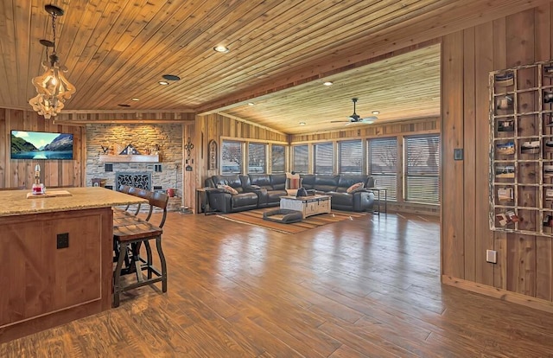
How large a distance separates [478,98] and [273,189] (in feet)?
22.8

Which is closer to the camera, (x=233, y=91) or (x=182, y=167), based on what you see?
(x=233, y=91)

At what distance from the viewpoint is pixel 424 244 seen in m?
4.59

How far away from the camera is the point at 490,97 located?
8.95 feet

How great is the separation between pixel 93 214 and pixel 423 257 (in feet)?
12.8

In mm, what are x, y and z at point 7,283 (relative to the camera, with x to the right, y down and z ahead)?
(-1902, 736, 2043)

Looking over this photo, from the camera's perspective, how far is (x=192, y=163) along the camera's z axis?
310 inches

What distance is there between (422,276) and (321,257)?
122cm

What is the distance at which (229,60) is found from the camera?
4.13 m

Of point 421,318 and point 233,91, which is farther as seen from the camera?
point 233,91

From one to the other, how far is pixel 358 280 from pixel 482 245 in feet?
4.09

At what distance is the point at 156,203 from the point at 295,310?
69.4 inches

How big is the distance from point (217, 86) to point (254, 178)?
391cm

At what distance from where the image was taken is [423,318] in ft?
7.61

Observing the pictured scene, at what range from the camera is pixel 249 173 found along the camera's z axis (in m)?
9.58

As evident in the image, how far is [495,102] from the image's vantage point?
271cm

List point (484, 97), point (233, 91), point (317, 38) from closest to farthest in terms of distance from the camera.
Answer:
point (484, 97), point (317, 38), point (233, 91)

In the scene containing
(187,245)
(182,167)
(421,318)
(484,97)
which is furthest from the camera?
(182,167)

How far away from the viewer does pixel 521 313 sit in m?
2.42

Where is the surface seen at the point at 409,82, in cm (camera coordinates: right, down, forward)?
(237, -172, 516)

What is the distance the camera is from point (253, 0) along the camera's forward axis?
8.59 feet

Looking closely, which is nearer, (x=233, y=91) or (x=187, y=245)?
(x=187, y=245)

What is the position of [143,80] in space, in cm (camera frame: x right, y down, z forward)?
(-228, -168, 496)
